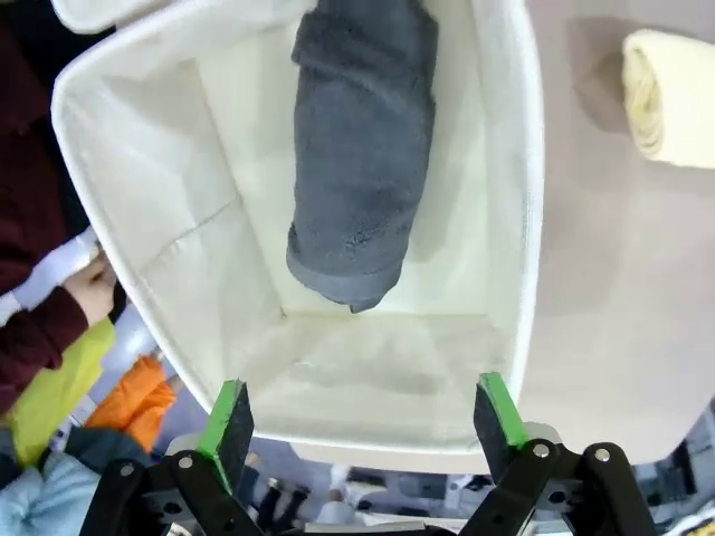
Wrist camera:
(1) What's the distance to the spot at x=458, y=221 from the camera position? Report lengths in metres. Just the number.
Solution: 0.297
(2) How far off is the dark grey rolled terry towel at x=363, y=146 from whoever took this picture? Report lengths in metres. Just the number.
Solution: 0.202
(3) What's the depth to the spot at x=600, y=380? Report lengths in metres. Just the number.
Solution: 0.372
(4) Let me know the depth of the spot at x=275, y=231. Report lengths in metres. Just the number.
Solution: 0.338
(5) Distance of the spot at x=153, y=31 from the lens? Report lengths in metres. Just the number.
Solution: 0.126
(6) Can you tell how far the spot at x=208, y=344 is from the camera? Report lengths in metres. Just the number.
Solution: 0.281
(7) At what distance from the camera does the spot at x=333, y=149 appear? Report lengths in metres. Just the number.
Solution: 0.209
